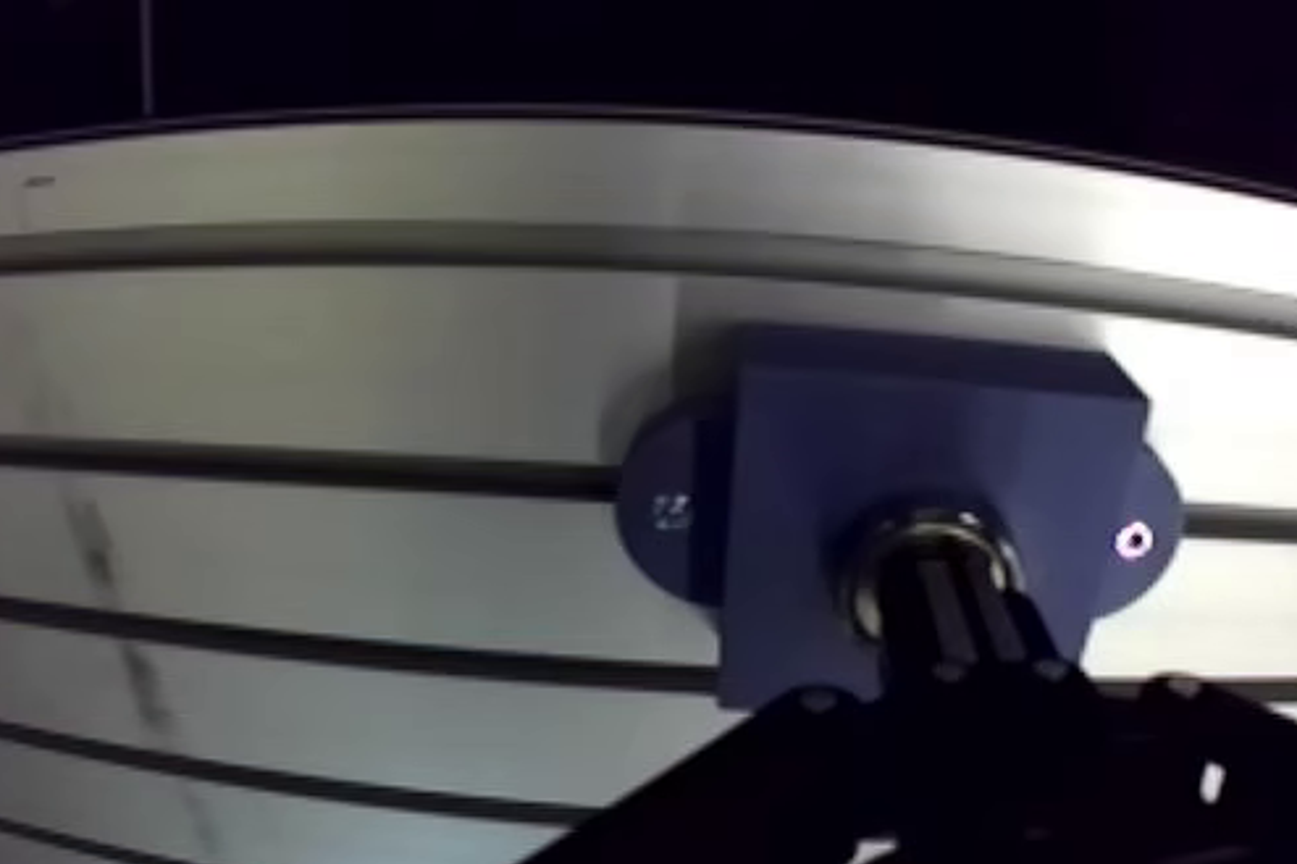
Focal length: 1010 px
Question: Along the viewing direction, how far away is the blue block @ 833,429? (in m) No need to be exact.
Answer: 0.17

